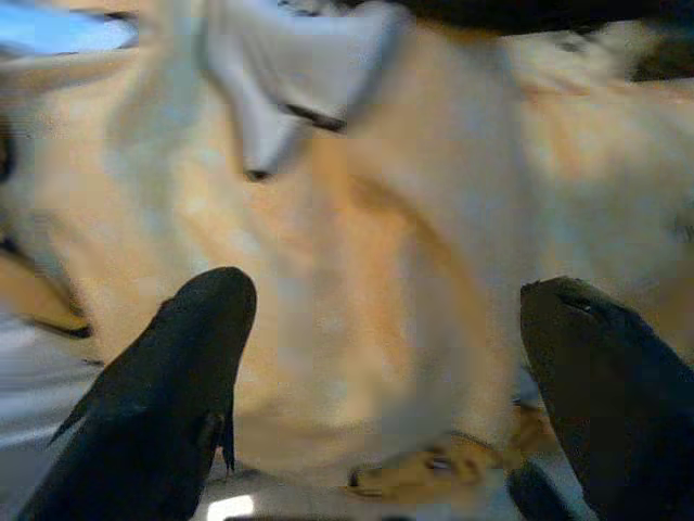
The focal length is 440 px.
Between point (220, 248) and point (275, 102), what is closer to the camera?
point (220, 248)

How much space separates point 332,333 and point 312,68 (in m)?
0.14

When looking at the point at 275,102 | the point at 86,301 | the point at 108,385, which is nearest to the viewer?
the point at 108,385

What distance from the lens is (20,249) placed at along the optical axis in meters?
0.19

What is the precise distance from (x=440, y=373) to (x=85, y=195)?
189 millimetres

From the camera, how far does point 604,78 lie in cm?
25.8

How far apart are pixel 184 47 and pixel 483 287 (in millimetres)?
200

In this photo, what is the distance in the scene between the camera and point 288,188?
0.701ft

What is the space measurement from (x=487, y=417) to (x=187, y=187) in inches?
7.95

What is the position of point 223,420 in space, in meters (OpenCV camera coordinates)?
(-0.023, 0.029, 0.079)

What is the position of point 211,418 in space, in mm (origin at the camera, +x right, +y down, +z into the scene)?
(-23, 26, 73)

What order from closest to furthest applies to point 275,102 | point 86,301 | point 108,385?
point 108,385 → point 86,301 → point 275,102

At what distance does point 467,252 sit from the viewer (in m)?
0.21

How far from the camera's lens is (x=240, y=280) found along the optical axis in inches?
3.67

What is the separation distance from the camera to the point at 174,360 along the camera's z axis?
64 mm

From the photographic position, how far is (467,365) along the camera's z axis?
0.23 meters

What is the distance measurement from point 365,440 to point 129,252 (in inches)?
6.22

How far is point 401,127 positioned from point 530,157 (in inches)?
2.76

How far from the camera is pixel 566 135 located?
0.791 ft

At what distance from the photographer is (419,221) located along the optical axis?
215mm

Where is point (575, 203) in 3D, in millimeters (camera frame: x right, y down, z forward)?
(121, -31, 235)

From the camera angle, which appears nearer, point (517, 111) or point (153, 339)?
point (153, 339)
